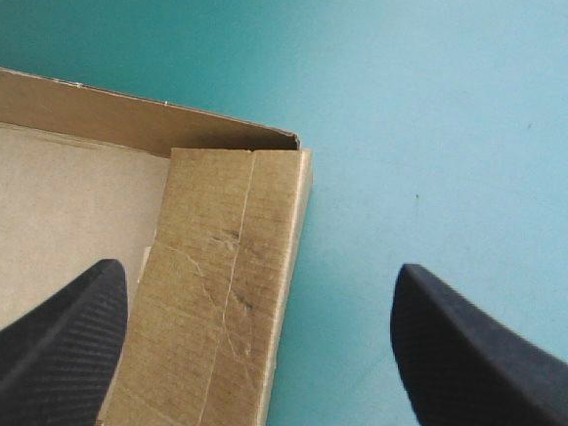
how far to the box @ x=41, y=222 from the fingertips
262 millimetres away.
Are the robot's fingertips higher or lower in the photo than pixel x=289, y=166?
The robot's fingertips are lower in the photo.
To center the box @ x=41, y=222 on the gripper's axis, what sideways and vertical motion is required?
Move 150 millimetres left and 81 millimetres down.
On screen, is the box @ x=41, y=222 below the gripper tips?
No.
